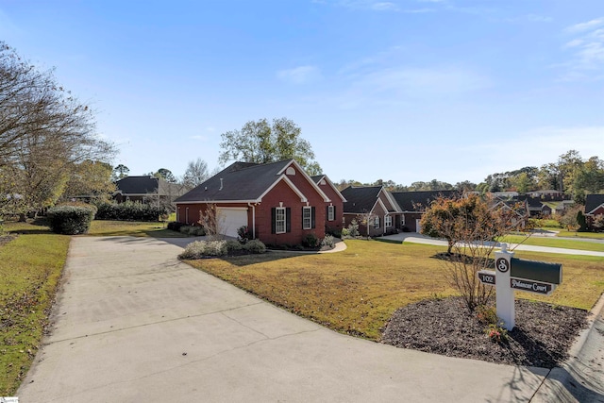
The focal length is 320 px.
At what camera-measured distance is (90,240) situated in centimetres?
2166

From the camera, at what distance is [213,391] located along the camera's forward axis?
13.9 ft

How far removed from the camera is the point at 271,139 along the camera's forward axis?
145 ft

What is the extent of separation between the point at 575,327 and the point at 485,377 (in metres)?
3.32

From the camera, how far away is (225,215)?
21094 mm

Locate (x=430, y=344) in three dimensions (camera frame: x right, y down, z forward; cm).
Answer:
(228, 254, 557)

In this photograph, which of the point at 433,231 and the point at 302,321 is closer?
the point at 302,321

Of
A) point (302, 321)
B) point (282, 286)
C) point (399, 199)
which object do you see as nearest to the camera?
point (302, 321)

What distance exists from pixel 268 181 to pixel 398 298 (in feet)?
43.9

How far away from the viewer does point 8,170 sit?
13.8 meters

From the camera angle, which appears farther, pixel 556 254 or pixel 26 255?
pixel 556 254

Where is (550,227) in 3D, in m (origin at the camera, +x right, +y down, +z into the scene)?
(38.36, 4.08, 48.62)

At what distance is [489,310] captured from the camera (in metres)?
6.21

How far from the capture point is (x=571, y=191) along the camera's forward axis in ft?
247

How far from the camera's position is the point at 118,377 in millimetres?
4633

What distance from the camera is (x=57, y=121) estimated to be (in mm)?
14445

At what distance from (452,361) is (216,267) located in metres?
9.85

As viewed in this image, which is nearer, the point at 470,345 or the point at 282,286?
the point at 470,345

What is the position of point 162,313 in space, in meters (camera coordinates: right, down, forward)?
(-3.31, 2.67, 7.48)

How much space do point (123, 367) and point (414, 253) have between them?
64.9ft

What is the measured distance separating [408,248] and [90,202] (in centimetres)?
3913

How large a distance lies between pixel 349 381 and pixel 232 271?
8498mm

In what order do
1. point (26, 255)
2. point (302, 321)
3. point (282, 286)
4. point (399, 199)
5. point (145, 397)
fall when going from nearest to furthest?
point (145, 397), point (302, 321), point (282, 286), point (26, 255), point (399, 199)
